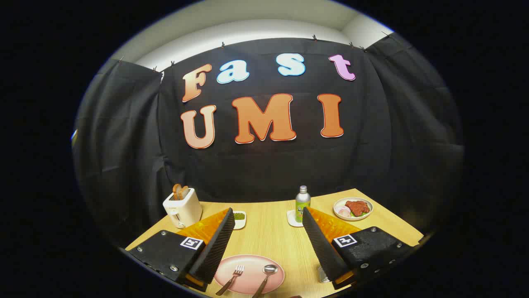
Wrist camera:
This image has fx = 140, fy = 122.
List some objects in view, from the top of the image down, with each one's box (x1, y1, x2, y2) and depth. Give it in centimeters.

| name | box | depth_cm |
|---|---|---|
| blue letter | [276, 53, 305, 76] | 64.2 |
| blue letter | [217, 60, 250, 84] | 66.8 |
| orange letter | [182, 64, 212, 102] | 69.3 |
| orange letter | [232, 94, 296, 144] | 70.6 |
| orange letter | [318, 94, 344, 138] | 71.0 |
| orange letter | [181, 105, 216, 149] | 75.2 |
| green bottle | [295, 185, 311, 223] | 45.4 |
| bread slice | [177, 186, 189, 200] | 47.6 |
| red meat | [345, 201, 370, 216] | 45.0 |
| small white square plate | [286, 209, 303, 227] | 55.0 |
| small white square plate | [233, 211, 247, 230] | 49.2 |

